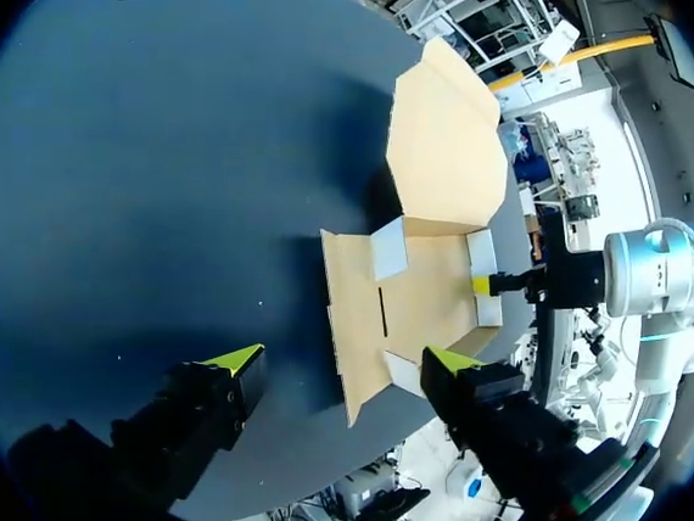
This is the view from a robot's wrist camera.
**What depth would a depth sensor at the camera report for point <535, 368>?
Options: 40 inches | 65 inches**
40 inches

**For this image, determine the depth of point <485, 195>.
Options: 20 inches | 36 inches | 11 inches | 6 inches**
11 inches

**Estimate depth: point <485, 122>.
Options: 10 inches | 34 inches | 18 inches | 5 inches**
10 inches

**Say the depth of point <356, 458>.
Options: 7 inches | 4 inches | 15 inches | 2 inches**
7 inches

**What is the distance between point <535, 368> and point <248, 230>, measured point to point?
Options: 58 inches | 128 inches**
58 inches

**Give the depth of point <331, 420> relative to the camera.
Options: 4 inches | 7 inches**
7 inches

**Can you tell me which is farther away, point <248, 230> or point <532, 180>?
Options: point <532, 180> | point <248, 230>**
point <532, 180>

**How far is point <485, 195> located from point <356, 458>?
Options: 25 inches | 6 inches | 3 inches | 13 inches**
13 inches

